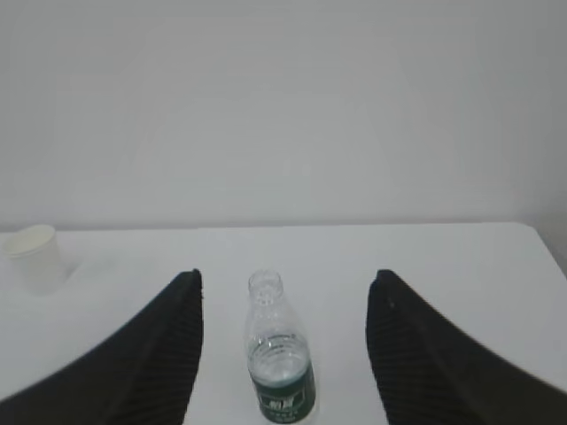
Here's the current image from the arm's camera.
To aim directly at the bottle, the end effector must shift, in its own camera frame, down.
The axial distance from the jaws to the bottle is 182 millimetres.
